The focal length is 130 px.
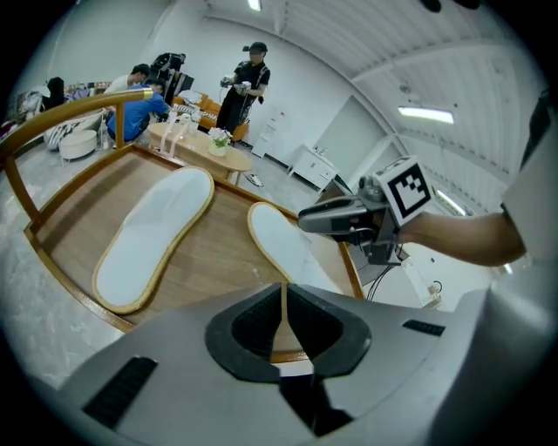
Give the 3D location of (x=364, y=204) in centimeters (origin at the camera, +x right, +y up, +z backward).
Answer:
(11.4, 2.4, -16.6)

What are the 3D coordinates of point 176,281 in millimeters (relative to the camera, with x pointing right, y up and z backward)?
(-132, -75, -129)

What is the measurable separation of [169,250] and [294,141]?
3381 mm

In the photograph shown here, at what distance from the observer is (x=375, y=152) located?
2973 mm

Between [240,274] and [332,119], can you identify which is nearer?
[240,274]

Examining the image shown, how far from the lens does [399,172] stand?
0.392 ft

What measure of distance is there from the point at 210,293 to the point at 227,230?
10.9cm

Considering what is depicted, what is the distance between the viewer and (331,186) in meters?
0.89

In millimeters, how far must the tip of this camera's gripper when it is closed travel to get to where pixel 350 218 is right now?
119

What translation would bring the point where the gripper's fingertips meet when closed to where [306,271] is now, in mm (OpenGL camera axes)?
(39, -46, -142)

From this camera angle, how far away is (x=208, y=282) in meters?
0.15

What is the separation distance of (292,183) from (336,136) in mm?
1751

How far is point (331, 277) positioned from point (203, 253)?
10.35 inches

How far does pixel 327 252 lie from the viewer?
1.082ft

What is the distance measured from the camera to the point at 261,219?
0.26m

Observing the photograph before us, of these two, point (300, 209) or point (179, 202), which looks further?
point (300, 209)

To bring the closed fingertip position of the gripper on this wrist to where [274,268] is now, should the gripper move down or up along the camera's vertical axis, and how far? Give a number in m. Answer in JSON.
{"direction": "down", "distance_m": 0.030}

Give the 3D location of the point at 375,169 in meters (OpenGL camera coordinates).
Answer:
(2.810, 1.596, -3.390)

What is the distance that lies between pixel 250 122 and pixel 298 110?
3.654 feet

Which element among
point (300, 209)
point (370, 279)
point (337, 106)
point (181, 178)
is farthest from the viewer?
point (337, 106)

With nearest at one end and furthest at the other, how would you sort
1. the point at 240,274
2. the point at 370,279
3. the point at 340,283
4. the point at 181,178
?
the point at 240,274 → the point at 181,178 → the point at 340,283 → the point at 370,279

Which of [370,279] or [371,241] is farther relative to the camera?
[370,279]

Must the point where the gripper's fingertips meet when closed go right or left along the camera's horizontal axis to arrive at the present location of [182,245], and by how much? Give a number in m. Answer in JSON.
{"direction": "left", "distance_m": 0.152}

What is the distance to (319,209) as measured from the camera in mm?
229

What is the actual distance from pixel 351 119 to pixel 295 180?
214.4 cm

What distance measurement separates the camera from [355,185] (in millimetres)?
3675

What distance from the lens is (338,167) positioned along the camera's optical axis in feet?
11.03
